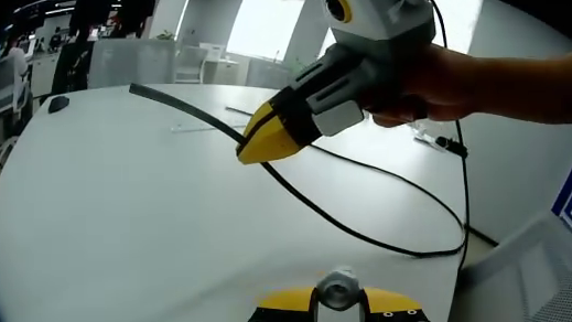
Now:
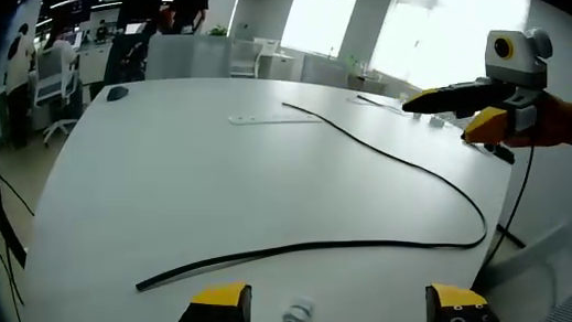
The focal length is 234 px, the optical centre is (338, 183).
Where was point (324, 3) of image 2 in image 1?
[272, 6]
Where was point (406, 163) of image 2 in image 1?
[358, 163]
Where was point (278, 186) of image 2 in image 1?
[221, 200]
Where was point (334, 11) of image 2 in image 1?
[281, 14]
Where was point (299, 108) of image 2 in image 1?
[243, 112]
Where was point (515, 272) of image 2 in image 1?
[492, 271]
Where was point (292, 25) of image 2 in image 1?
[238, 30]
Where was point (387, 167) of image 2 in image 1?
[337, 168]
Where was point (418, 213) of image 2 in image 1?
[380, 217]
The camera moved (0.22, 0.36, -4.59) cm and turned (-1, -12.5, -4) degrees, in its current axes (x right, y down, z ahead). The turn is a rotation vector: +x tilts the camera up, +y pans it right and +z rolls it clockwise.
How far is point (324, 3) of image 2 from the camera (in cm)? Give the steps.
In image 1: (272, 6)
Lens distortion: too large to triangulate
Estimated depth ≈ 338.8 cm
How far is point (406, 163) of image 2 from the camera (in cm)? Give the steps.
In image 1: (358, 163)
Lens distortion: small
With the camera's turn undone = (358, 163) rotated by (1, 12.5, 4) degrees = (413, 161)
Disparity in x = 413 − 406 = 7 px, too small to triangulate
Estimated depth ≈ 62.0 cm
